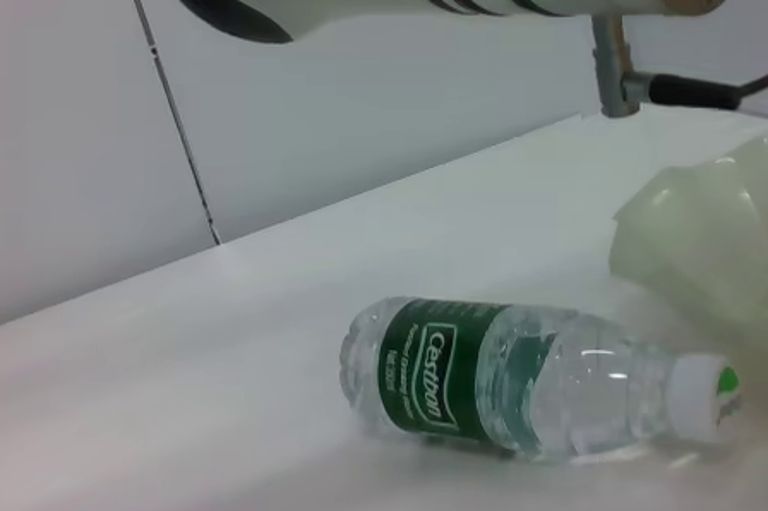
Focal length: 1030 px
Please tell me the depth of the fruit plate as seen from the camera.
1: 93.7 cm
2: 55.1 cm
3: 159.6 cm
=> 2: 55.1 cm
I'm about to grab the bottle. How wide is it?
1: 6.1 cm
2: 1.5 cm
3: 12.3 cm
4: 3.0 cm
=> 1: 6.1 cm
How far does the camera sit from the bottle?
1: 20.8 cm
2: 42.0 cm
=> 2: 42.0 cm
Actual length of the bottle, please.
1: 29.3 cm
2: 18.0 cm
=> 2: 18.0 cm
